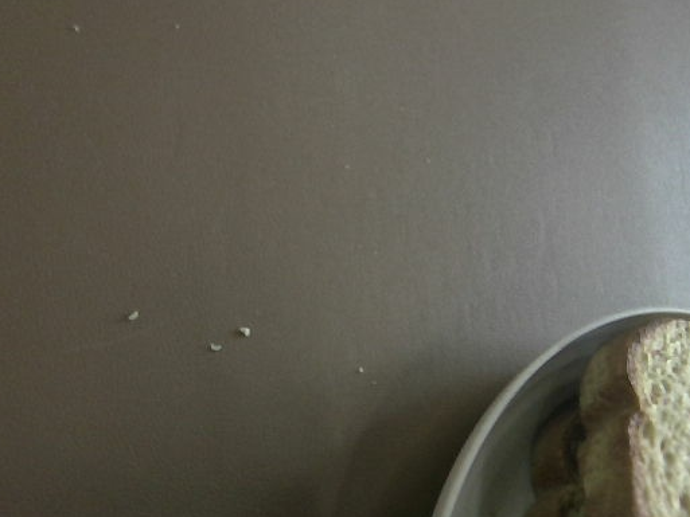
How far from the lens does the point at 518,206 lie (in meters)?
0.218

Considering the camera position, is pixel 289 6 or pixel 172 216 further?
pixel 289 6

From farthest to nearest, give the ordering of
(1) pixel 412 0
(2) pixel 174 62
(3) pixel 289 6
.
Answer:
1. (1) pixel 412 0
2. (3) pixel 289 6
3. (2) pixel 174 62

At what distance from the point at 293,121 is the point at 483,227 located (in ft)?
0.235

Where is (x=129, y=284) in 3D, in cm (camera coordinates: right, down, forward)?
(-5.4, 0.7, 16.0)

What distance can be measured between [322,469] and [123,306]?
0.220 feet

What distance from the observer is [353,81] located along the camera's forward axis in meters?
0.203

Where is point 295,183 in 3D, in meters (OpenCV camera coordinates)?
(-0.015, -0.022, 0.186)

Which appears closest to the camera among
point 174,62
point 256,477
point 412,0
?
point 256,477

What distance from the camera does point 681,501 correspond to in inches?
5.89

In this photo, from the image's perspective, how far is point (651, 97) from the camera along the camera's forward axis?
0.859ft

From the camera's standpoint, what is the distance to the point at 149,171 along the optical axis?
0.556 feet

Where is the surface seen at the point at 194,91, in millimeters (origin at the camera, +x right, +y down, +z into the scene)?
(-43, -47, 180)

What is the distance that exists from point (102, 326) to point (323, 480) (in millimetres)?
69

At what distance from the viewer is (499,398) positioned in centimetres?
18.1

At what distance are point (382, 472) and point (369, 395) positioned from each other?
0.021 metres

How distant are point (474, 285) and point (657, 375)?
6.1 centimetres

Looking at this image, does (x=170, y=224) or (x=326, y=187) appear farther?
(x=326, y=187)

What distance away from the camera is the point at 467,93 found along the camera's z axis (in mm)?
221

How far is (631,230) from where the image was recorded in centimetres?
23.7

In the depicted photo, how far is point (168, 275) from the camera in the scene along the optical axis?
0.164 metres

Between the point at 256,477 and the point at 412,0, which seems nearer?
the point at 256,477
